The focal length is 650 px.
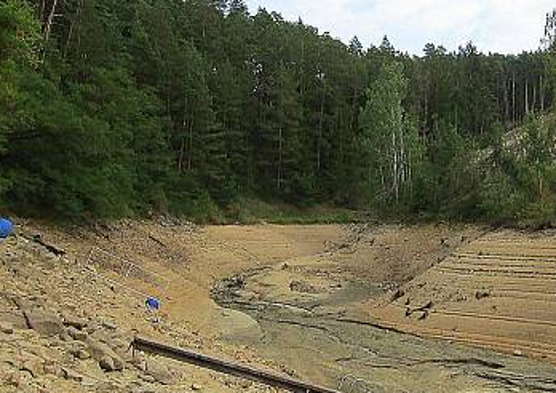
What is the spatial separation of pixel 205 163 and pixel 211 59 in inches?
692

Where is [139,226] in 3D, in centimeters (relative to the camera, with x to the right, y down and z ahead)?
(-745, 179, 3743)

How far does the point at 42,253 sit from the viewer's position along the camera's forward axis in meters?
16.5

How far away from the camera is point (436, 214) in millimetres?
41481

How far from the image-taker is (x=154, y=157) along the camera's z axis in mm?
46632

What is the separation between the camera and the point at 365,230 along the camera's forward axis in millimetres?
46988

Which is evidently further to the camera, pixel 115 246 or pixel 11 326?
pixel 115 246

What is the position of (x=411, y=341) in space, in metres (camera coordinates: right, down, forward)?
(4.54, 4.90, 21.29)

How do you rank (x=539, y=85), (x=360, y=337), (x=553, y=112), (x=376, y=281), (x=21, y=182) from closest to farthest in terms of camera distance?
(x=360, y=337), (x=21, y=182), (x=376, y=281), (x=553, y=112), (x=539, y=85)

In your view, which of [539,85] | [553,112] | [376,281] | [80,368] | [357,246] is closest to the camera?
[80,368]

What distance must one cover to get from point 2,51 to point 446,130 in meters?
39.4

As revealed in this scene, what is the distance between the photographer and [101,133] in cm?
2993

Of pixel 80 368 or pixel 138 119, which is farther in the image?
pixel 138 119

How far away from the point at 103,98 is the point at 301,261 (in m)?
14.5

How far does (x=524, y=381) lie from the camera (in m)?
15.8

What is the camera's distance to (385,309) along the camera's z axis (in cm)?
2591

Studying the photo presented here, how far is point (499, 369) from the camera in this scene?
17053 mm

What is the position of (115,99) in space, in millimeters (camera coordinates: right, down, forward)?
(-8320, -4873, 37094)

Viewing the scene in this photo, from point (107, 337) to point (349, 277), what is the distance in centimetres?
2715

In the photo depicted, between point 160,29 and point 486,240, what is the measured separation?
38946mm

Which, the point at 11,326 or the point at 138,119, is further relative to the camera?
the point at 138,119

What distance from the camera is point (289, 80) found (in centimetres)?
6696

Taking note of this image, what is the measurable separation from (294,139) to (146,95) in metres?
21.0
